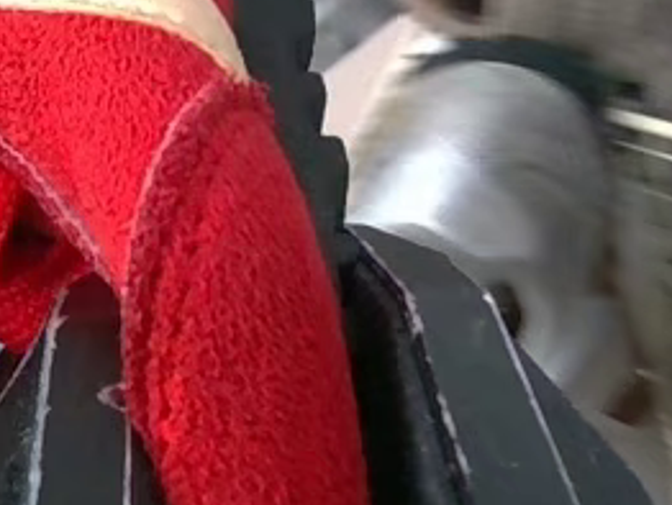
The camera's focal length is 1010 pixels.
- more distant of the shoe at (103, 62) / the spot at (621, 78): the spot at (621, 78)
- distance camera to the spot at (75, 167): 7 cm
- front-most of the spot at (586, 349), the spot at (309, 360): the spot at (309, 360)
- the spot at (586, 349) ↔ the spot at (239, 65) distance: 17 cm
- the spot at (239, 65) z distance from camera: 8 cm
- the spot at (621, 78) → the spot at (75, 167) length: 20 cm
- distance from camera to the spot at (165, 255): 6 cm
